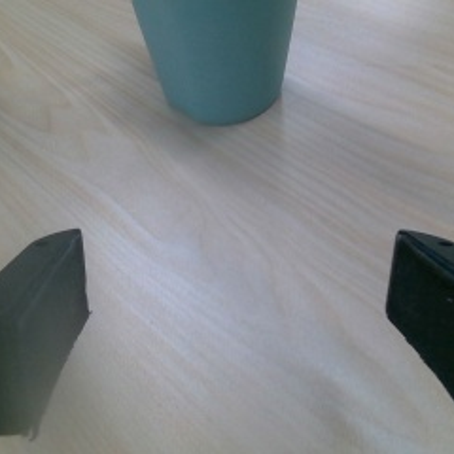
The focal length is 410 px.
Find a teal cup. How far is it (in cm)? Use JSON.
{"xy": [216, 40], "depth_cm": 18.6}
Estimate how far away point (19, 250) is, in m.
0.20
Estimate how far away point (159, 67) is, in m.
0.22
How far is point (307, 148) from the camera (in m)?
0.22
